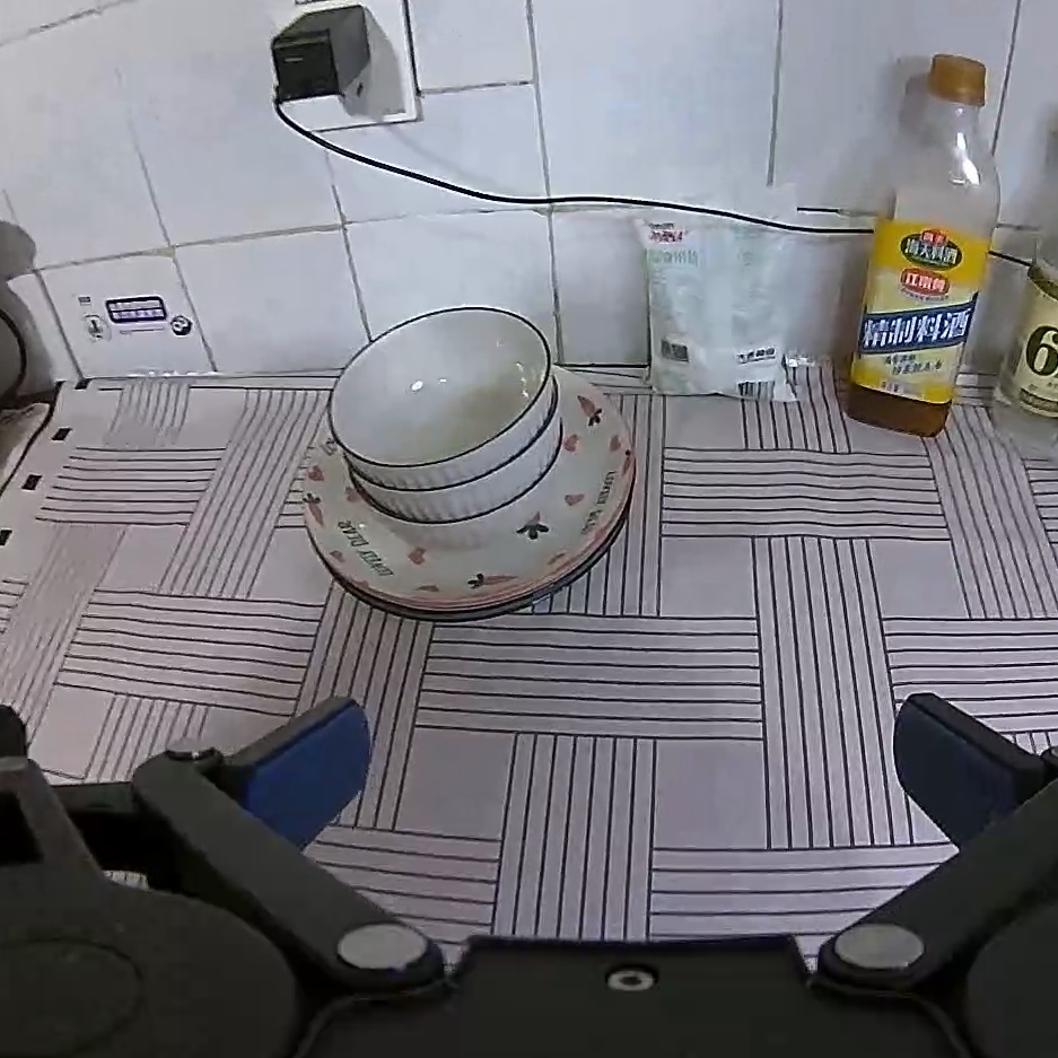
- In the real world, how wide is the white packet at (x=713, y=271)? A rough figure will do. Say it as you would aloud.
- Nine centimetres.
- Give the depth of the plate at (x=381, y=556) relative to the camera. A rough figure will do. Say it as you would aloud.
- Forty-eight centimetres.
- Distance of the white packet at (x=713, y=271) from the lens? A rough figure will do. Say it as you would aloud.
- Fifty-four centimetres.
